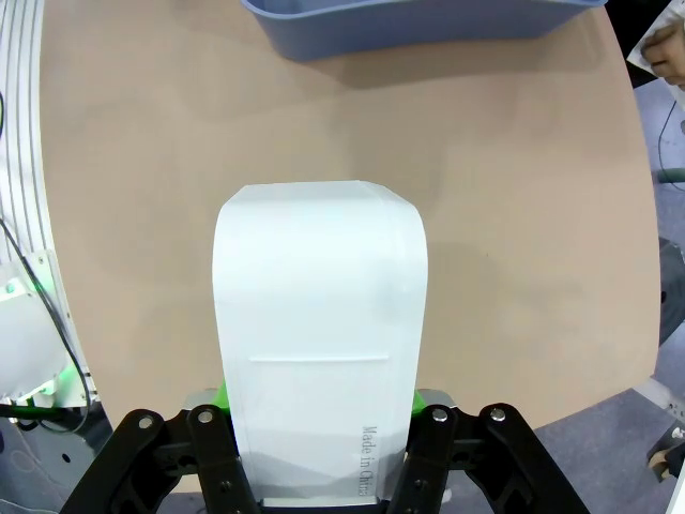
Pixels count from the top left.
(1) If I'm looking through this camera, how far away is the blue basket at (428,27)?
Solution: 9.4 inches
(2) Give the depth of the surface at (112,126) relative to the camera.
Solution: 11.3 inches
(3) Say whether the surface at (166,304) is located less than 5.9 inches from the camera that shot this.
Solution: no
